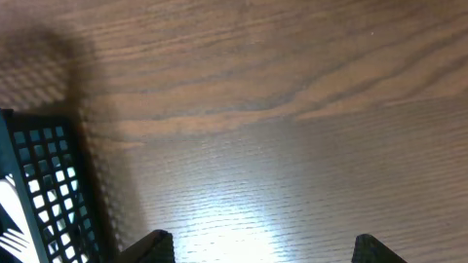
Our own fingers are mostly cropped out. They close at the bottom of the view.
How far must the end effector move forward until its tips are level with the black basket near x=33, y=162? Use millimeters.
Roughly 133 millimeters.
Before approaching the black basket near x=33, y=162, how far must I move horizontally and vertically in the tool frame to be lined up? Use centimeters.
Left: 17.1 centimeters and down: 4.0 centimeters.
